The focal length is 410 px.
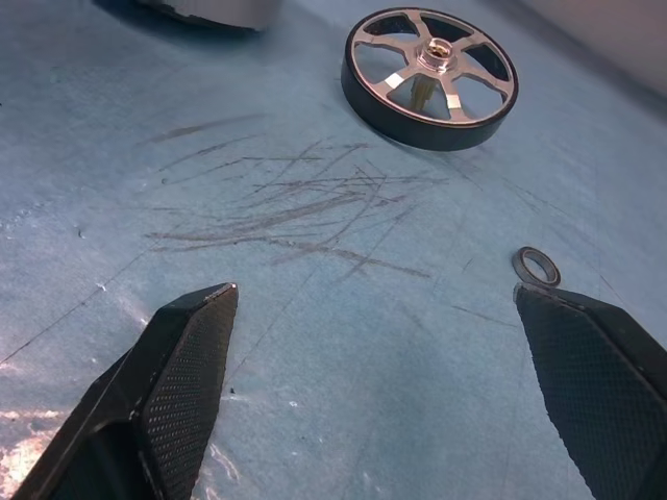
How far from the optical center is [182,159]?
13.5 centimetres

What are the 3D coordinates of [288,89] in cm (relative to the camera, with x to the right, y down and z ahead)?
(-1.8, -7.3, 18.3)

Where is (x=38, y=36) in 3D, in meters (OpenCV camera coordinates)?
(-0.103, -0.077, 0.144)

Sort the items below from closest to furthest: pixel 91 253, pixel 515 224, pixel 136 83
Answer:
pixel 91 253
pixel 136 83
pixel 515 224

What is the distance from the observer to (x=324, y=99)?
0.189 meters

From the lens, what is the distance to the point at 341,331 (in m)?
0.120

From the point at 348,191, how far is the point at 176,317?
0.095 meters

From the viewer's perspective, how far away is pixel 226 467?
8.9 centimetres

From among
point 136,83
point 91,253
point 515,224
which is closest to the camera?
point 91,253

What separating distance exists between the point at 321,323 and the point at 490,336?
6.1cm

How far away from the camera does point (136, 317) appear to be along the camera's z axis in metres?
0.102

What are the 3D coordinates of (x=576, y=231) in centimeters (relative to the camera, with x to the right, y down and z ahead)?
(12.5, -1.0, 20.4)

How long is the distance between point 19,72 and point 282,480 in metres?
0.148

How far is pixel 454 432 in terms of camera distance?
11.4 centimetres

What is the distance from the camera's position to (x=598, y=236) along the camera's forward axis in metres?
0.209

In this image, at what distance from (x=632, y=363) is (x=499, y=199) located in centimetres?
14.0

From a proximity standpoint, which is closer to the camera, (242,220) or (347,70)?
(242,220)

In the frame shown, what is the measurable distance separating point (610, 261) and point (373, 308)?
0.142m

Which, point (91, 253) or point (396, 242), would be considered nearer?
point (91, 253)

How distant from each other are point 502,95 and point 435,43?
41 millimetres

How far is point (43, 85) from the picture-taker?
131 millimetres

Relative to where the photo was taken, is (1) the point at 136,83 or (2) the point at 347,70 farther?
(2) the point at 347,70

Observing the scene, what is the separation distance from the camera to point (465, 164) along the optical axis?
0.661 ft
